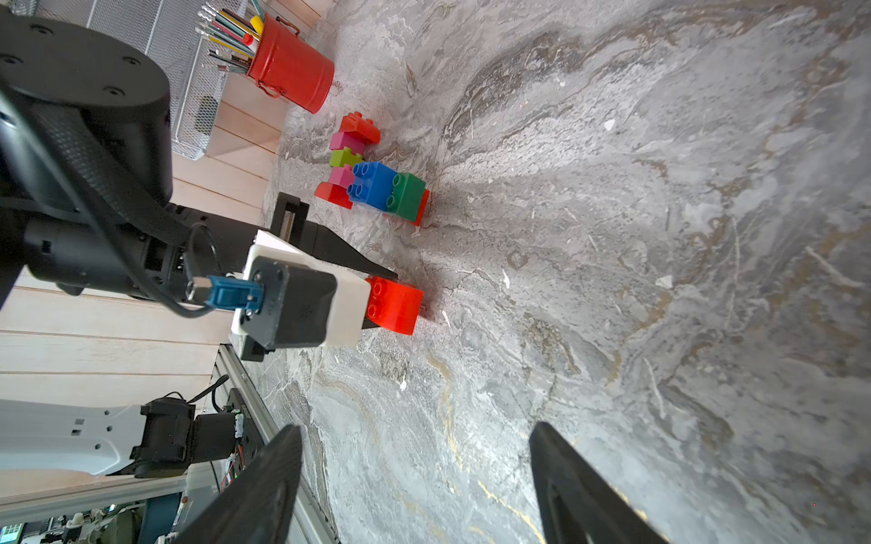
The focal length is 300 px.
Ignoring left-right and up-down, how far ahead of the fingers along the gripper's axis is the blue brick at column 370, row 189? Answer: Estimated 17.8 centimeters.
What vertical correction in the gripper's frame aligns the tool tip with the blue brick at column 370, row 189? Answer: It's 3.2 centimeters up in the gripper's frame.
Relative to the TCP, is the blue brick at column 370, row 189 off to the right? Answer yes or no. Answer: No.
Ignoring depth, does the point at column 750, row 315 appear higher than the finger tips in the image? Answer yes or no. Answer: Yes.
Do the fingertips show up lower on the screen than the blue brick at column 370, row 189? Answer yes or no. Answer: Yes.
